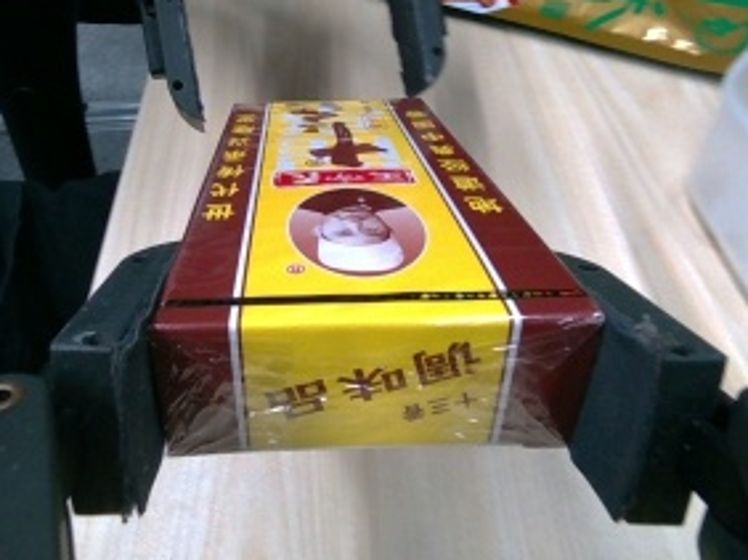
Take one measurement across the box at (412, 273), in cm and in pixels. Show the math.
Real size ≈ 5.6 cm
Opposite edges: (169, 279), (567, 270)
Apparent size = √((567 - 169)² + (279 - 270)²) = 398 px
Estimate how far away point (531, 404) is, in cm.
7.7
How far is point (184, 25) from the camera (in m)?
0.181
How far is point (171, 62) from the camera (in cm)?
17.7
